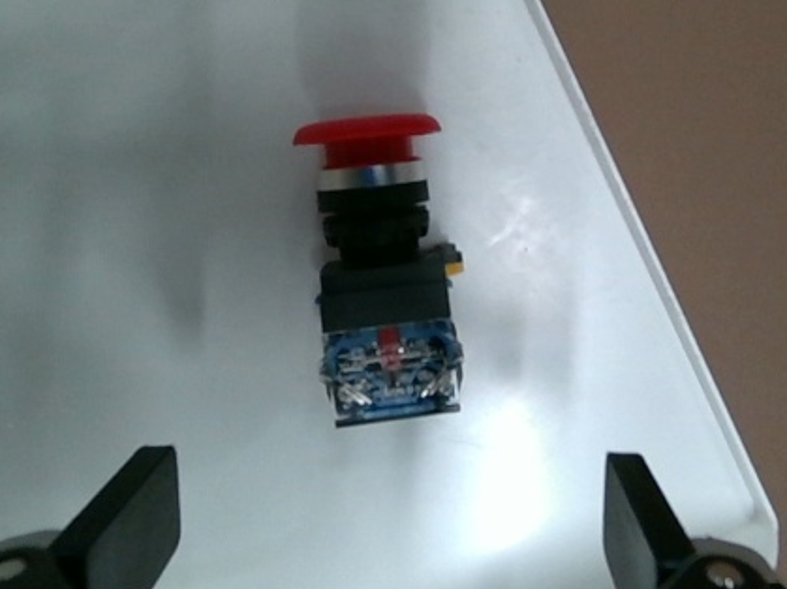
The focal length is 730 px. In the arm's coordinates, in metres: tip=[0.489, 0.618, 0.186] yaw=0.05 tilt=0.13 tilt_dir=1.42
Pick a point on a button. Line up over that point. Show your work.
Button: pixel (384, 297)
Where the gripper would land: (402, 425)
Error right in the image: about -0.004 m
Error up in the image: about 0.035 m
Image right, in the arm's axes = (cos(yaw), sin(yaw)) = (cos(0.05), sin(0.05)) = (0.999, 0.050)
Image up, in the arm's axes = (-sin(yaw), cos(yaw)) = (-0.050, 0.999)
Move = error right * image right + error up * image up = -0.004 * (0.999, 0.050) + 0.035 * (-0.050, 0.999) = (-0.006, 0.035) m
Target = tip + move = (0.489, 0.618) + (-0.006, 0.035) = (0.483, 0.653) m
Length of the move = sqrt((-0.006)^2 + 0.035^2) = 0.036 m
Lined up before moving (within 0.02 m)? 0.036 >= 0.02, so no
